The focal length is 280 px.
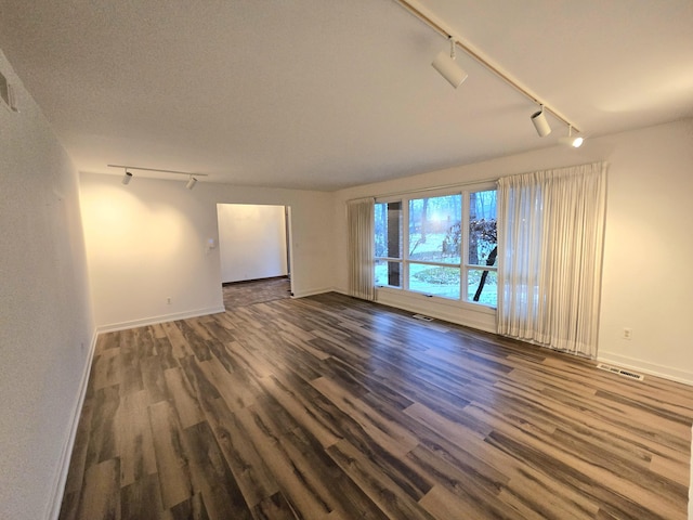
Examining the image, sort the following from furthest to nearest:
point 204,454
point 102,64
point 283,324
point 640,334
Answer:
point 283,324, point 640,334, point 204,454, point 102,64

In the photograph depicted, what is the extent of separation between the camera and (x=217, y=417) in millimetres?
2330

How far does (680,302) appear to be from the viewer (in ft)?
8.81

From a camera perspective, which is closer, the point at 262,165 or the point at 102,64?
the point at 102,64

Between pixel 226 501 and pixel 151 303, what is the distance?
4.20m

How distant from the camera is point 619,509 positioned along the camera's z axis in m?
1.52

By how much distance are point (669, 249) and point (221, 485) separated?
14.0ft

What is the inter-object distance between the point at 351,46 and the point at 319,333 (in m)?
3.55

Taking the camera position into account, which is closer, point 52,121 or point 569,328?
point 52,121

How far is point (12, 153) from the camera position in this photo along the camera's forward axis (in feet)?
4.89

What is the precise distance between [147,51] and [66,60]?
0.46 m

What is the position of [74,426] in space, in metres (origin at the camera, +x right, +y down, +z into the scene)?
(-2.11, 1.29, 2.18)

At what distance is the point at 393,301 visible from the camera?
5.62 m

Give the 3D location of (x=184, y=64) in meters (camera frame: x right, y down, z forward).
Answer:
(-0.90, -1.08, 1.56)

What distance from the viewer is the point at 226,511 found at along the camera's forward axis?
5.07ft

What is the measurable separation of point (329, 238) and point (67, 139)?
4904 millimetres

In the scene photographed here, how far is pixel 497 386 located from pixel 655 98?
264 cm

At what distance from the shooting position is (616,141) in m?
2.95

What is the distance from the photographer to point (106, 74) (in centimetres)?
162

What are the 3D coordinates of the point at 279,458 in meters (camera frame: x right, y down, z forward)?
(-0.45, 1.34, 1.90)

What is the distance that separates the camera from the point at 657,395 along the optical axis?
251cm

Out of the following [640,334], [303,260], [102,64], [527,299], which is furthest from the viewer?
[303,260]
